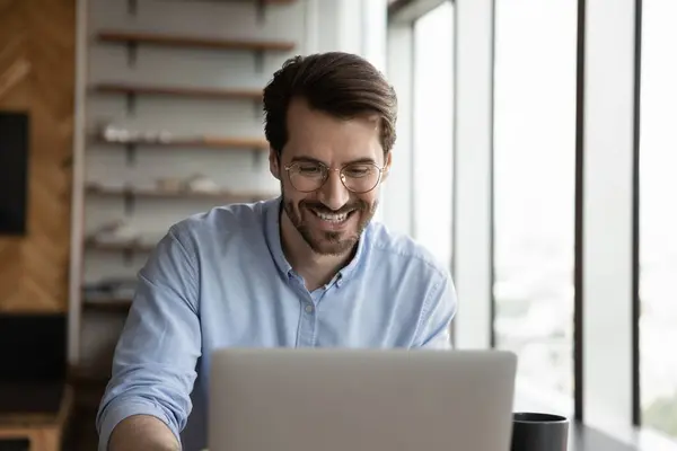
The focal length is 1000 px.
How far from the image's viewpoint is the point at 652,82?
2.82 m

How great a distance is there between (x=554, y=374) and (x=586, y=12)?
1.32 m

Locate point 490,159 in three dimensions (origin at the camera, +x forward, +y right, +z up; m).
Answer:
(4.34, 0.66, 0.29)

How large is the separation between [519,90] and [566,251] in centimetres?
86

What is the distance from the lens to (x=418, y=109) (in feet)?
18.2

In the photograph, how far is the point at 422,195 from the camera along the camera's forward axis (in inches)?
215

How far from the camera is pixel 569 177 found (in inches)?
131

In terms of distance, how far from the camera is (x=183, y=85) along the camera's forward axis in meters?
6.43

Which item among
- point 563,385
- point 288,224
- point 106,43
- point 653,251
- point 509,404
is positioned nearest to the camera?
point 509,404

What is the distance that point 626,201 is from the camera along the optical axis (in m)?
2.86

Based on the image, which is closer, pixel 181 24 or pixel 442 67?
pixel 442 67

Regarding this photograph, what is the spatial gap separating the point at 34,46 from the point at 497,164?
3.41m

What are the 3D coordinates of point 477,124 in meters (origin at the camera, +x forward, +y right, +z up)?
(4.43, 0.62, 0.45)

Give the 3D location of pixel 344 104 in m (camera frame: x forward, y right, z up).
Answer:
(1.77, 0.01, 0.22)

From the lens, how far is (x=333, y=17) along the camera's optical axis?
658 centimetres

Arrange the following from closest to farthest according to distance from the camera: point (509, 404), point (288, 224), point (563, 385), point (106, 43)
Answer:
point (509, 404) → point (288, 224) → point (563, 385) → point (106, 43)

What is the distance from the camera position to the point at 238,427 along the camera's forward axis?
1033 mm

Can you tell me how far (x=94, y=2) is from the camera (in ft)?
20.9

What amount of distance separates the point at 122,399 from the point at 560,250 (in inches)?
89.2

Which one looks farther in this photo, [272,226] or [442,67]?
[442,67]

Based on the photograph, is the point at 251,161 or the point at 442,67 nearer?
the point at 442,67

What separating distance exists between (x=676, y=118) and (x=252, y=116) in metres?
4.11

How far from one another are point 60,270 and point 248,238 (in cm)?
473
